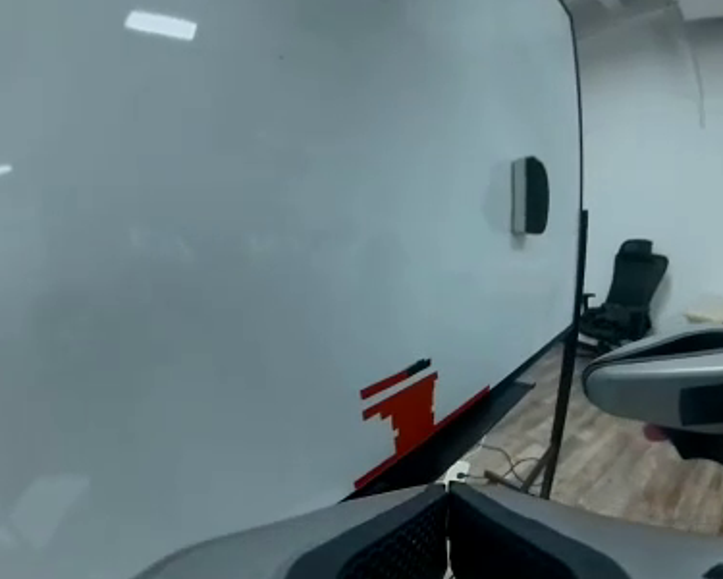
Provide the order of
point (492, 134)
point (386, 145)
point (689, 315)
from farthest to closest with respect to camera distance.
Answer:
1. point (689, 315)
2. point (492, 134)
3. point (386, 145)

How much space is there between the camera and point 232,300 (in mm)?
188

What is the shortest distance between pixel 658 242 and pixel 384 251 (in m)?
2.57

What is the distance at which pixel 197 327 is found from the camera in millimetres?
176

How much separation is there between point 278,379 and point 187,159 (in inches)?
6.04

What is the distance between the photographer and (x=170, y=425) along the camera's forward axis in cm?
16.4

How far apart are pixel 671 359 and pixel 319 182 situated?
24.4 centimetres

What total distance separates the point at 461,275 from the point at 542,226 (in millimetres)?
184

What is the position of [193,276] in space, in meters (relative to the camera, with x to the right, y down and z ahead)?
(-0.101, -0.010, 0.174)

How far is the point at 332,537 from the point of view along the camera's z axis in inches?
2.39

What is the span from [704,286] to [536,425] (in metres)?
1.71

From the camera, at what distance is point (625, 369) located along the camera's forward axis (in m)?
0.10

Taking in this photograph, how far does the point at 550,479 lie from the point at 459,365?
0.91 m

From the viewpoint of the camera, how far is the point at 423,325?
0.29 metres

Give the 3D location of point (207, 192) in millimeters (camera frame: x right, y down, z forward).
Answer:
(-94, -60, 176)

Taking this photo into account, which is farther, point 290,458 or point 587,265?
point 587,265

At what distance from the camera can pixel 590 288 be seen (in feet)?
6.83

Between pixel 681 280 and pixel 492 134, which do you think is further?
pixel 681 280

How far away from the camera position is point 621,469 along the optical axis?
845 millimetres

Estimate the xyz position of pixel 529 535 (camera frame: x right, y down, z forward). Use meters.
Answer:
(0.039, 0.061, 0.048)

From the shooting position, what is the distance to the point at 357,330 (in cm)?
24.7

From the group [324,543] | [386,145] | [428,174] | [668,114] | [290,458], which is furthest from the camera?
[668,114]

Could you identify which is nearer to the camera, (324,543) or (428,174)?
(324,543)
